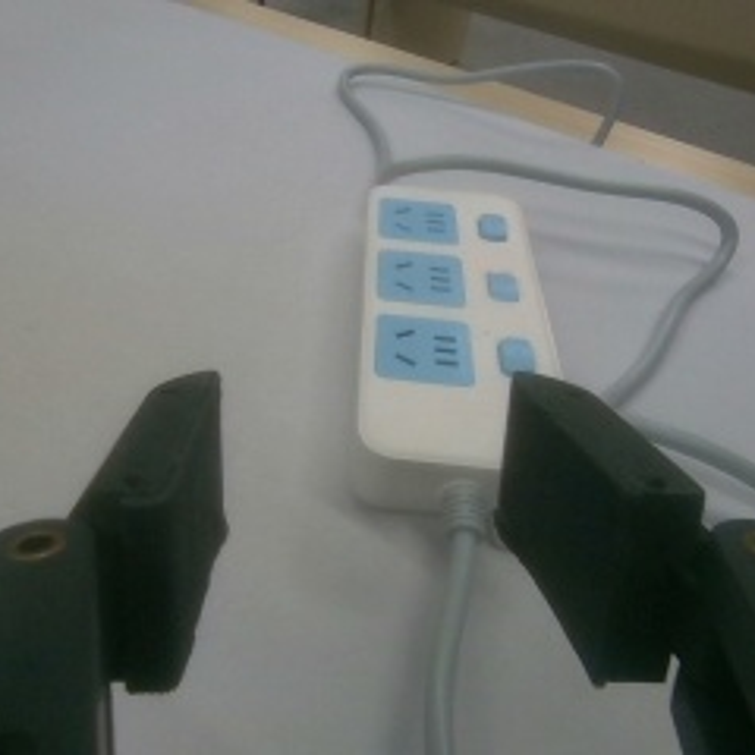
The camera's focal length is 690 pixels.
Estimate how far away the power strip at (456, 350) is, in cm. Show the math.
Actual size ≈ 6.9 cm
Endpoints: (363, 345), (554, 356)
Size in pixels = √((554 - 363)² + (356 - 345)²) = 191 px
Distance = focal length · actual size / size in pixels = 690 · 6.9 / 191 = 24.9 cm
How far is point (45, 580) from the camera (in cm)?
6.3
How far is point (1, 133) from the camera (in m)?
0.390
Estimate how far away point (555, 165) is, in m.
0.407
